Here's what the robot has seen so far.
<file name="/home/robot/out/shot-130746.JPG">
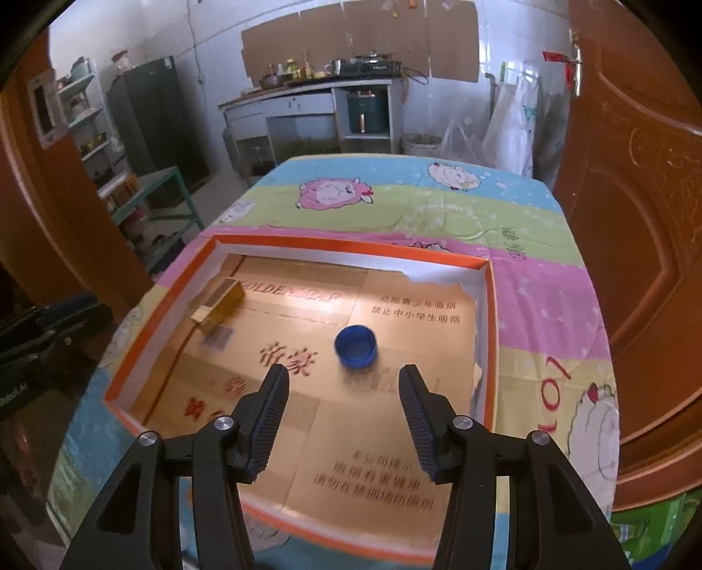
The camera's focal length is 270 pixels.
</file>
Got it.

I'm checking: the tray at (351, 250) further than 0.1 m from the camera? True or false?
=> true
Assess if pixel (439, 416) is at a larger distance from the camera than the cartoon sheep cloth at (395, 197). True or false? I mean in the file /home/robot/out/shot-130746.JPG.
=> false
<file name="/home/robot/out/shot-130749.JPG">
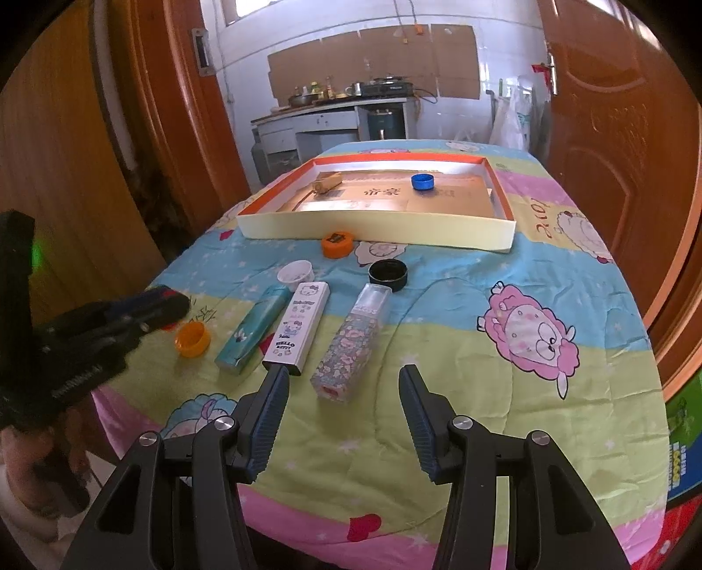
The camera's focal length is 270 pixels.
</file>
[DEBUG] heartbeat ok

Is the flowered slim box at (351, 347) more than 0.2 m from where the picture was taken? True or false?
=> false
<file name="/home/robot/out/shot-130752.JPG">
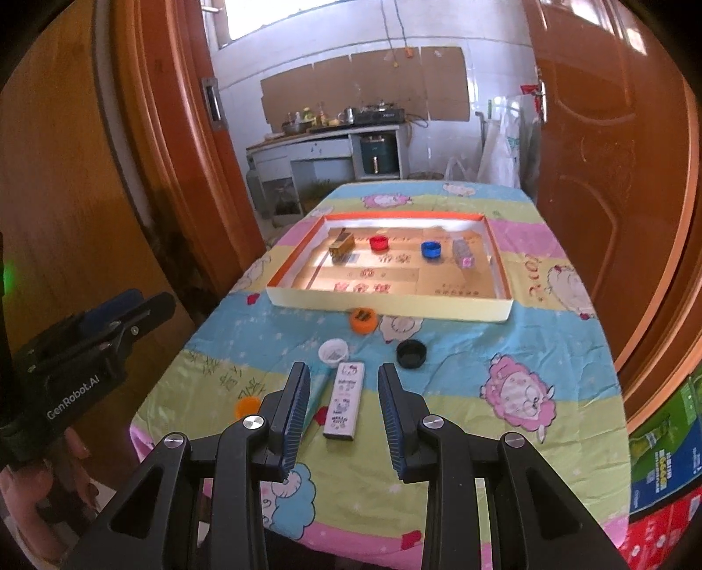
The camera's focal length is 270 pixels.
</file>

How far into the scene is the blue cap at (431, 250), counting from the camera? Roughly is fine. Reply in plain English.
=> The blue cap at (431, 250) sits about 0.37 m away.
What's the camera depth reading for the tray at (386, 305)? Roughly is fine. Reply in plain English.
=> 0.30 m.
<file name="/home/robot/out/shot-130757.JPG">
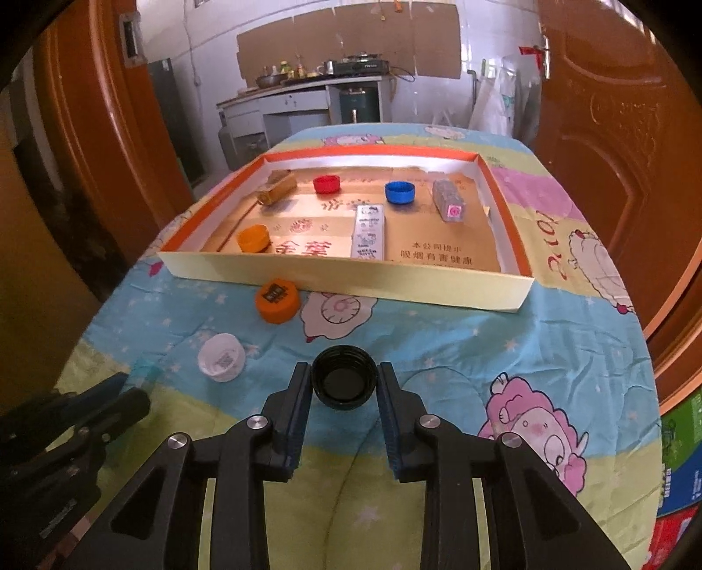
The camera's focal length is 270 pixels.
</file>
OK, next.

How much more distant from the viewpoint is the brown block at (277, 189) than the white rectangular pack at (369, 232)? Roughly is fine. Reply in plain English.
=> 0.08 m more distance.
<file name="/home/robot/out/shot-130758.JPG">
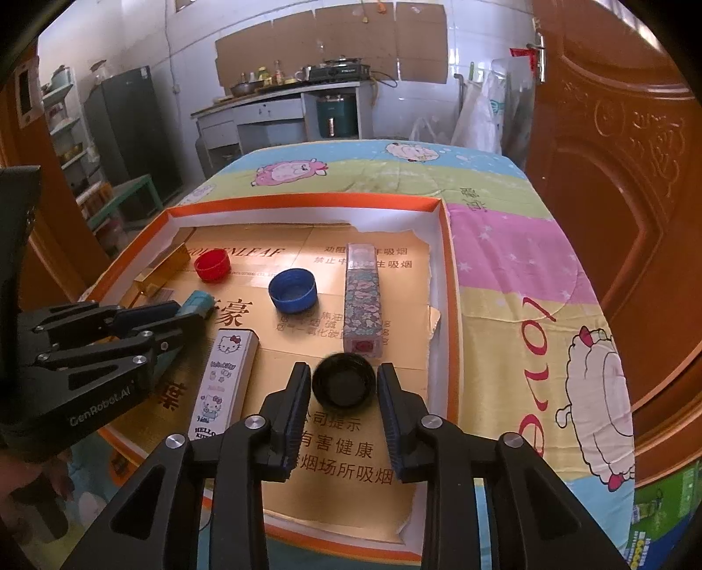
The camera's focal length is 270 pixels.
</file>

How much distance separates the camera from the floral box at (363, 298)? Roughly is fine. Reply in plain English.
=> 0.15 m from the camera.
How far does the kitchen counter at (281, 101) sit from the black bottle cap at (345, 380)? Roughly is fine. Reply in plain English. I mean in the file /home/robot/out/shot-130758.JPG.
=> It comes to 1.70 m.
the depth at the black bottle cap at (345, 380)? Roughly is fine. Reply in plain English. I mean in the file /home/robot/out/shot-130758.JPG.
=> That's 0.12 m.
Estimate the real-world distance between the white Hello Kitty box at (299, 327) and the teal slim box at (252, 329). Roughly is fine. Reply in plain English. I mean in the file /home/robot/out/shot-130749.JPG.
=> Approximately 0.04 m.
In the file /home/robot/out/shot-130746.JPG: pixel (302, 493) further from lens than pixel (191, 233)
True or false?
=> false
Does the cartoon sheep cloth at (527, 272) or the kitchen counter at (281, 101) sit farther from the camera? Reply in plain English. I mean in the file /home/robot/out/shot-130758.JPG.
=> The kitchen counter, by depth.
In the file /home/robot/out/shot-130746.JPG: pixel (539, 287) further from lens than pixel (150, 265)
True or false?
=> false
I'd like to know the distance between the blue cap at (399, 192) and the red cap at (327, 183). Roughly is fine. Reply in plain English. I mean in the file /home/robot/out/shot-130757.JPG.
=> Roughly 0.08 m.
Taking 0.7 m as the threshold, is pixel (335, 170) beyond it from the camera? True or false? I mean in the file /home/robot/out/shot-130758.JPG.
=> false
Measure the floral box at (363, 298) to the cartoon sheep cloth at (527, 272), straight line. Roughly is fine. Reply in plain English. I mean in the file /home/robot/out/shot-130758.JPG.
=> That's roughly 0.14 m.
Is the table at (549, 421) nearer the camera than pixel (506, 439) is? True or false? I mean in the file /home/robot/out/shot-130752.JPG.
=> false
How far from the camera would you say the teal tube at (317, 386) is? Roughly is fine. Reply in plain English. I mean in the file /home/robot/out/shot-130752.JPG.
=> Around 0.25 m.
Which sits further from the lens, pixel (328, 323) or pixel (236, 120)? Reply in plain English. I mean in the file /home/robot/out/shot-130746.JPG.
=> Pixel (236, 120) is more distant.
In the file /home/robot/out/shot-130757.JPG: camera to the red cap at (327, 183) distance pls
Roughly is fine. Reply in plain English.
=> Close to 0.28 m.
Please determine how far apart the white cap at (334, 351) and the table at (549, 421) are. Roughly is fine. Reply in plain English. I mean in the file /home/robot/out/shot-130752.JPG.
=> Estimated: 0.22 m.
